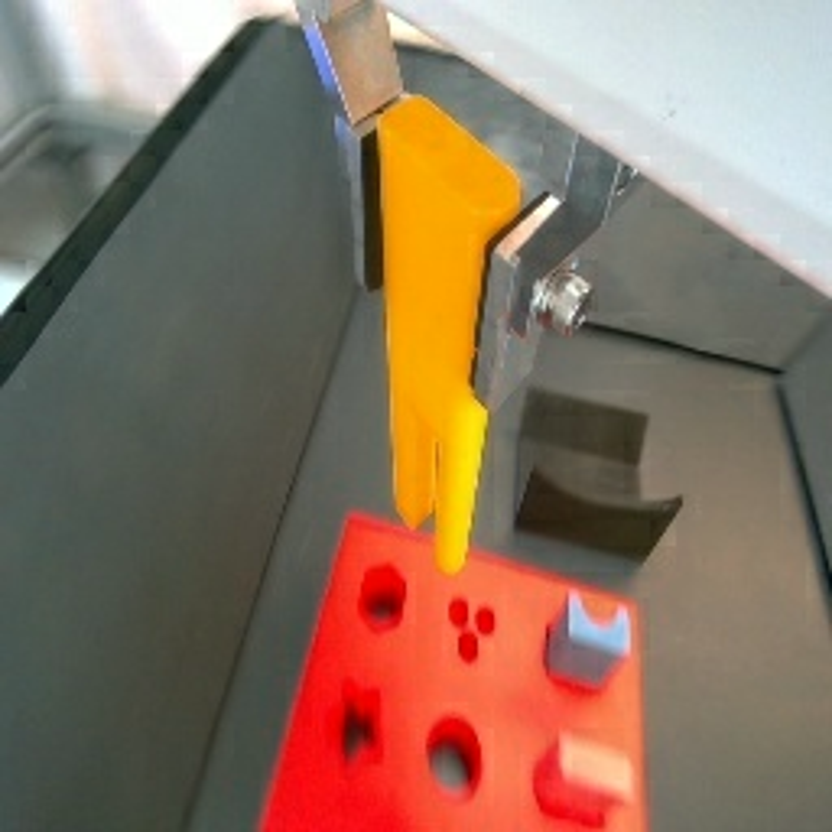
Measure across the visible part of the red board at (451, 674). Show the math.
Physical size: about 23.3 cm
Endpoints: (307, 674), (638, 674)
Size in the image = 638 - 307 = 331 px
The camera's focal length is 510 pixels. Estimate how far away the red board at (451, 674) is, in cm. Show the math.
Depth = focal length * physical size / size in the image = 510 * 23.3 / 331 = 35.9 cm
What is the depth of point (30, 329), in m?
0.333
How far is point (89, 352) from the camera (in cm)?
35.0
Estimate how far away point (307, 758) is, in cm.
32.2
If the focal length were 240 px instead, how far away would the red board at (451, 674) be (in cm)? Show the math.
Depth = focal length * physical size / size in the image = 240 * 23.3 / 331 = 16.9 cm
